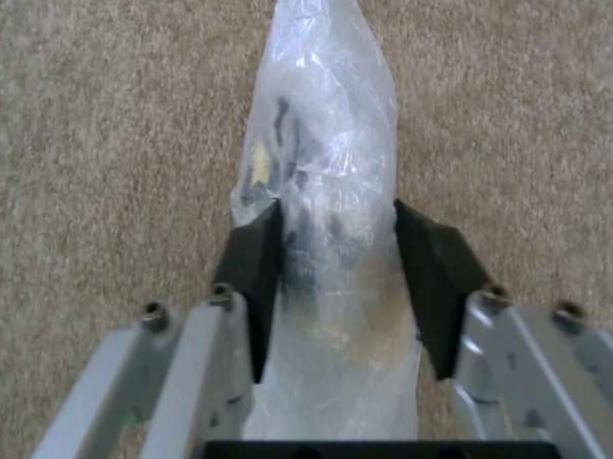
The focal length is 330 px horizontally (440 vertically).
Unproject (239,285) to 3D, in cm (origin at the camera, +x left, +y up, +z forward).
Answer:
(1.8, -1.1, 8.7)

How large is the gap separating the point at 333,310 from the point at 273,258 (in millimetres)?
25

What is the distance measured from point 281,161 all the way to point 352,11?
0.06m

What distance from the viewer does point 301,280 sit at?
0.381 ft

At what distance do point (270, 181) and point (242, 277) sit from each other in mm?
48

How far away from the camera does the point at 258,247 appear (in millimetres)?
100

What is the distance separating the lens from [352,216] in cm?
11.1

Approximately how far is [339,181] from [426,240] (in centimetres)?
3.1

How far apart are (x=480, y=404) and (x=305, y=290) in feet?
0.19

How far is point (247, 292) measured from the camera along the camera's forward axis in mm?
85

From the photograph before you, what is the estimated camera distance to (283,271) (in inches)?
4.72

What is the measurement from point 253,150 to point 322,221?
43 mm

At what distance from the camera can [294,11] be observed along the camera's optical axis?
5.24 inches

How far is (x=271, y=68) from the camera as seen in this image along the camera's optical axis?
5.20 inches

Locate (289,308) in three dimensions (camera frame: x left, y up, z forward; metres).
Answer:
(0.006, -0.021, 0.118)

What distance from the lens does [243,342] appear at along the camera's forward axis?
84 mm

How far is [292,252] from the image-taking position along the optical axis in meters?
0.12

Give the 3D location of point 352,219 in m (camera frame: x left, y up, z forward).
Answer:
(-0.016, 0.003, 0.111)
